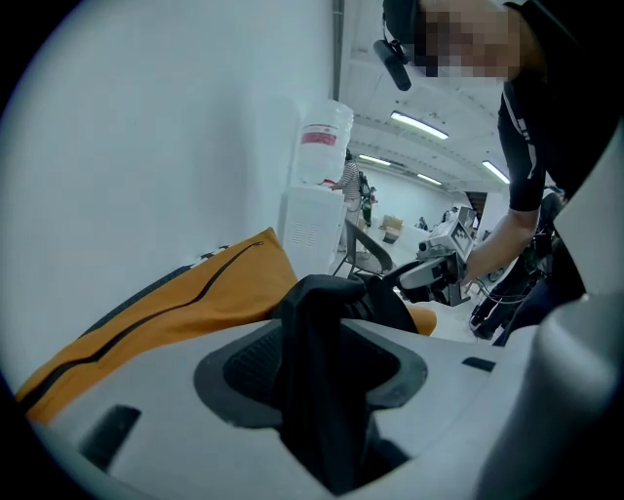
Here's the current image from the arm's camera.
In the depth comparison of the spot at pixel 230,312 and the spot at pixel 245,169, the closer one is the spot at pixel 230,312.
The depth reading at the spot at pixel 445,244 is 23.0 cm.
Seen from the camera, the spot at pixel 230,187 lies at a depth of 34.0 cm.
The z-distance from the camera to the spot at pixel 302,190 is 68.4 cm.
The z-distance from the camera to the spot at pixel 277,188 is 65.9 cm.
